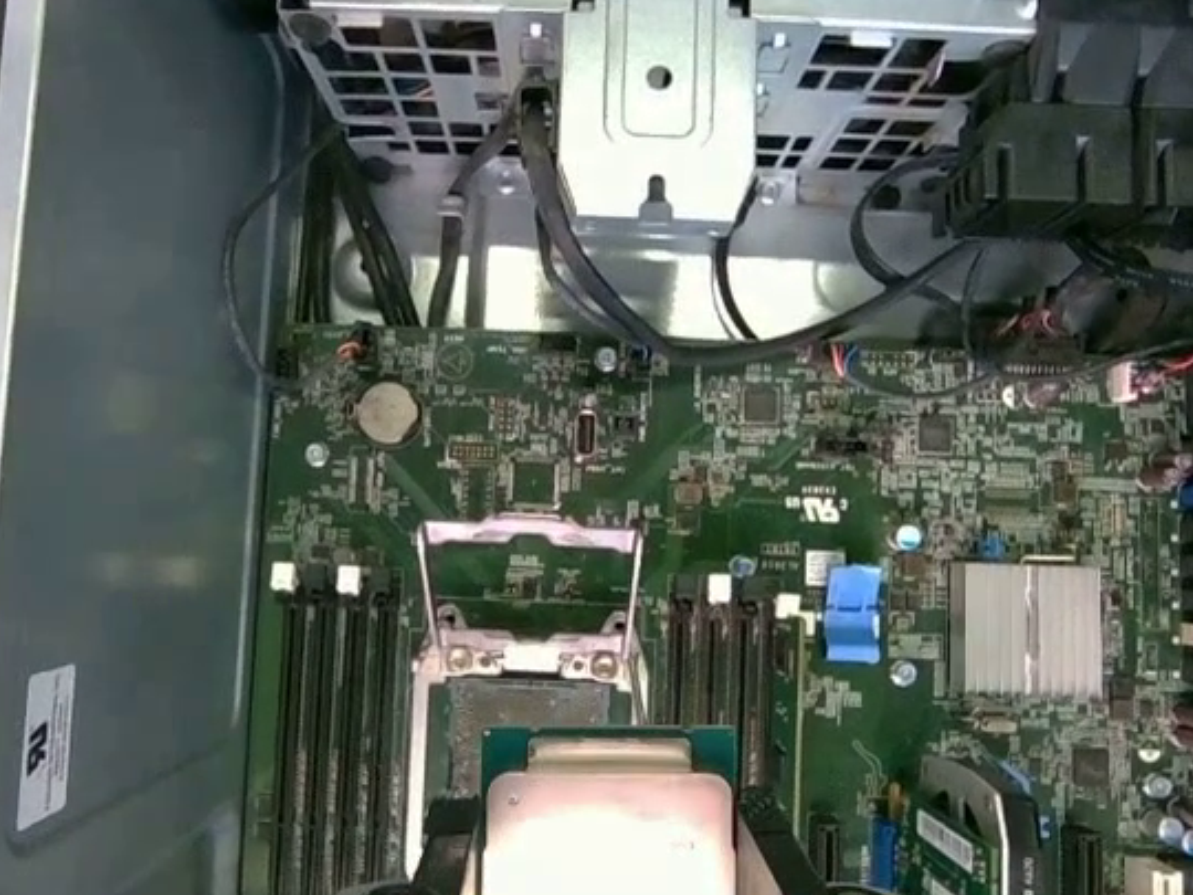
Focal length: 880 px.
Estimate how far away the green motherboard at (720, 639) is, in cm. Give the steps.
Actual span ≈ 29.9 cm
Opposite edges: (258, 625), (1178, 654)
Span in the image = √((1178 - 258)² + (654 - 625)²) = 920 px
Depth = focal length × actual span / span in the image = 880 × 29.9 / 920 = 28.6 cm
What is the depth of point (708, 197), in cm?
21.3
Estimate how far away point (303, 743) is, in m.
0.281
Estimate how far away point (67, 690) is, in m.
0.181
